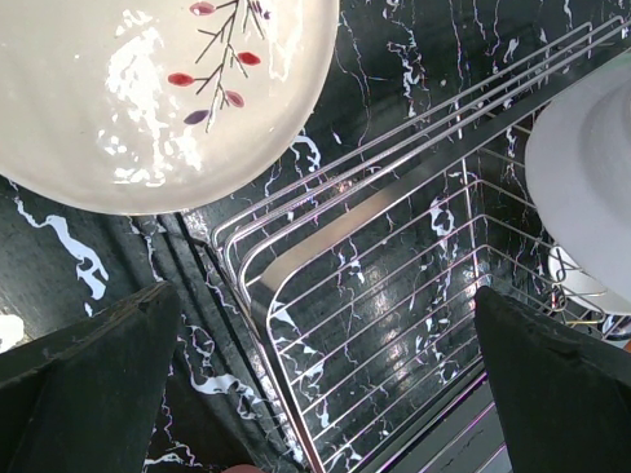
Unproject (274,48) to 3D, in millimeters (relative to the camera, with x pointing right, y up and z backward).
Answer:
(-22, 104, -277)

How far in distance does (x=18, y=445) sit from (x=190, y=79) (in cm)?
21.7

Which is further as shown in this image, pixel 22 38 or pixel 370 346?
pixel 370 346

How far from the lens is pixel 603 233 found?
0.260 metres

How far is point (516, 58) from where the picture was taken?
16.07 inches

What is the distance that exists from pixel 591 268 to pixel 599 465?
0.678ft

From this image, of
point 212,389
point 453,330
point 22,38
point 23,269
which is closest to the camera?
point 22,38

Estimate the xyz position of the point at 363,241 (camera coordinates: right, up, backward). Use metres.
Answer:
(0.036, -0.003, -0.373)

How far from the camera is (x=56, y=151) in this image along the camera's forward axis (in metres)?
0.235

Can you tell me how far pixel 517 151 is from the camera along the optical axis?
447 millimetres

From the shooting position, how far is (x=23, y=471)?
0.242 feet

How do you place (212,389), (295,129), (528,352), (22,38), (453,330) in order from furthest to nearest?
(453,330)
(212,389)
(295,129)
(22,38)
(528,352)

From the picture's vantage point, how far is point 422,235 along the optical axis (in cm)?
40.9

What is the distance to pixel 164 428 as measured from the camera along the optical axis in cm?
32.5

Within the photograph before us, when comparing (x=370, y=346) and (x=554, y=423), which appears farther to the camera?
(x=370, y=346)

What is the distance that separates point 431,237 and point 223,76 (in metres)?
0.224

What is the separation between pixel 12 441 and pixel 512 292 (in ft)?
1.683

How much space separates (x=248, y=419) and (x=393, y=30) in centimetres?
28.7

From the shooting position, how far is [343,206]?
35.1cm

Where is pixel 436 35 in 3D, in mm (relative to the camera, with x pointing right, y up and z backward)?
(86, 143, -351)

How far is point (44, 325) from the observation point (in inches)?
10.39

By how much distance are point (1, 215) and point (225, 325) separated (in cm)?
14.2

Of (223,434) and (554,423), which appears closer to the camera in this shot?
(554,423)
